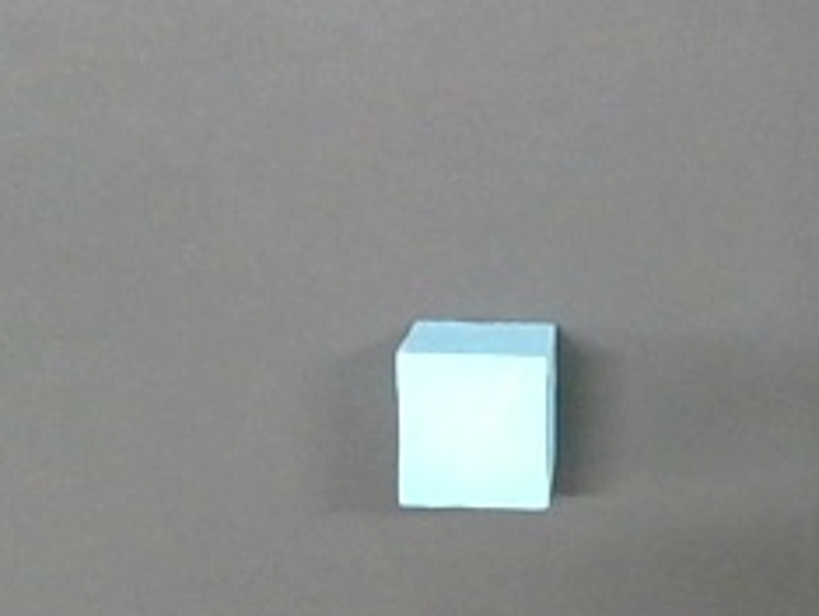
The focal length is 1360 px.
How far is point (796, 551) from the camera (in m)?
0.593
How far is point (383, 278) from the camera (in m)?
0.572
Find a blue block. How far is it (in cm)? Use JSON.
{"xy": [474, 414], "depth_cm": 51.7}
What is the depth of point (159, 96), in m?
0.558
